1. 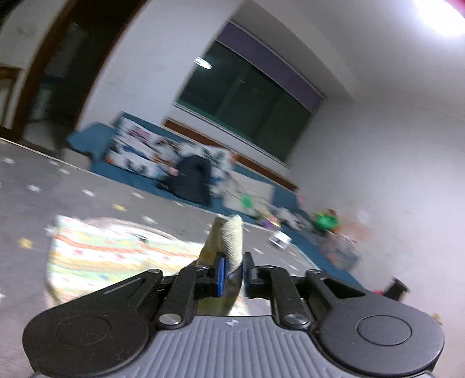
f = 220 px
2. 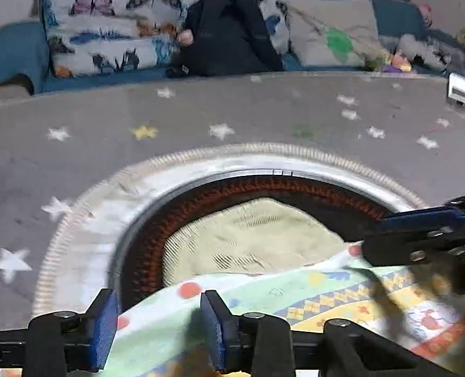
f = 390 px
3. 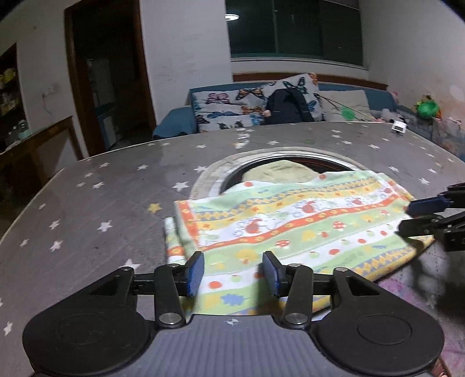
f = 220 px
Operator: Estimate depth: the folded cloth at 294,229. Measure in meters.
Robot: 0.19 meters
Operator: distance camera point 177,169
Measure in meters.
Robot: 0.37 meters
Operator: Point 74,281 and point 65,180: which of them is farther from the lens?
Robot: point 65,180
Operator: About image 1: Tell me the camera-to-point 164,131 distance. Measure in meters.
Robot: 1.79 meters
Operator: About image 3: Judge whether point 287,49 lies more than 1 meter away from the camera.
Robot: yes
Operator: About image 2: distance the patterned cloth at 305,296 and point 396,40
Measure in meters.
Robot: 2.45 meters
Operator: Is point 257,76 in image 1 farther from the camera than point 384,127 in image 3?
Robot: yes
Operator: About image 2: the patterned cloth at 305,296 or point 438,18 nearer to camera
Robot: the patterned cloth at 305,296
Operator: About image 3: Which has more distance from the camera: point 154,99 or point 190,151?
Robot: point 154,99
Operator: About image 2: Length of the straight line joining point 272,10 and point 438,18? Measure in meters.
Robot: 1.56 meters
